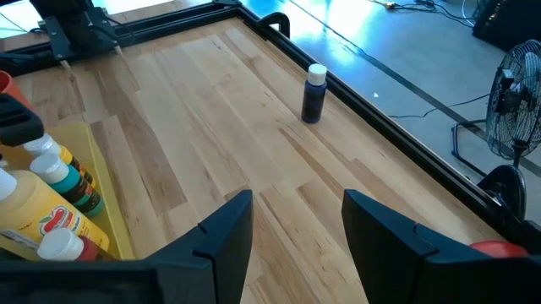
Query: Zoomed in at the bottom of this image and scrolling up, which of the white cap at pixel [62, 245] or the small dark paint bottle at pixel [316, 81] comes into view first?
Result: the white cap
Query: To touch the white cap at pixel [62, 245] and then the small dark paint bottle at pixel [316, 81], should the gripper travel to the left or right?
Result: right
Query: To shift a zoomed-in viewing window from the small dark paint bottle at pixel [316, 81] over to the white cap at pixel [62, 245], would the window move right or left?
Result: left
